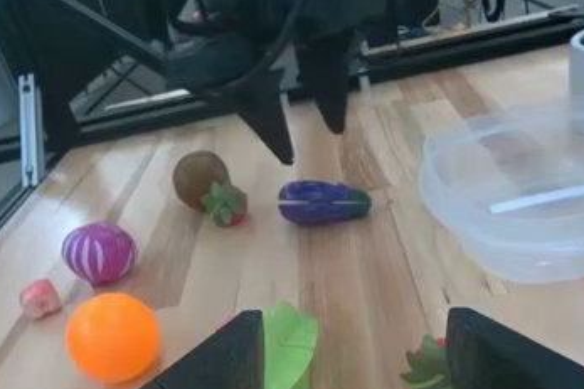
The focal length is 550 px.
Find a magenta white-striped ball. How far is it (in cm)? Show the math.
Position in the image: (98, 243)
Edges: (77, 229), (124, 275)
Size in the image = √((124 - 77)² + (275 - 229)²) = 66 px
Real size ≈ 4.9 cm
Depth = focal length · real size / size in the image = 550 · 4.9 / 66 = 40.8 cm
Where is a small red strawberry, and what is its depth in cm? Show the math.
Position in the image: (226, 199)
Edges: (204, 204), (246, 204)
Size in the image = 246 - 204 = 42 px
Real size ≈ 3.6 cm
Depth = focal length · real size / size in the image = 550 · 3.6 / 42 = 47.1 cm
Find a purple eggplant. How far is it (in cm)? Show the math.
Position in the image: (315, 201)
Edges: (280, 202), (371, 202)
Size in the image = 371 - 280 = 91 px
Real size ≈ 7.2 cm
Depth = focal length · real size / size in the image = 550 · 7.2 / 91 = 43.5 cm
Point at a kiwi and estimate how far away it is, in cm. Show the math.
Position in the image: (199, 170)
Edges: (179, 198), (218, 156)
Size in the image = √((218 - 179)² + (198 - 156)²) = 57 px
Real size ≈ 5.2 cm
Depth = focal length · real size / size in the image = 550 · 5.2 / 57 = 50.2 cm
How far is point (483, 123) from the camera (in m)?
0.44
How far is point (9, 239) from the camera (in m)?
0.54
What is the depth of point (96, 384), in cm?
33.6
